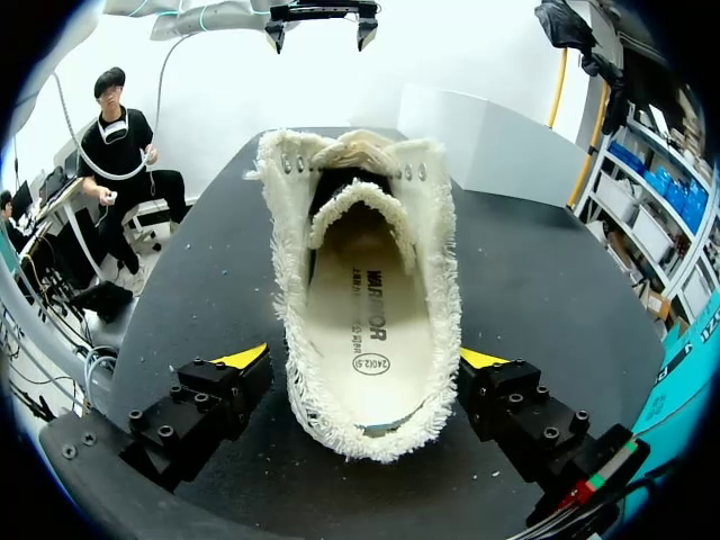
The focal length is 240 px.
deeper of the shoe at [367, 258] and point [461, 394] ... shoe at [367, 258]
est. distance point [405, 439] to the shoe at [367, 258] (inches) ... 4.1
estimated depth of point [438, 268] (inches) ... 3.8
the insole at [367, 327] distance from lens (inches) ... 4.5
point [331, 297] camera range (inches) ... 5.0
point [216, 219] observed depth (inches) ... 8.5
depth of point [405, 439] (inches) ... 2.7
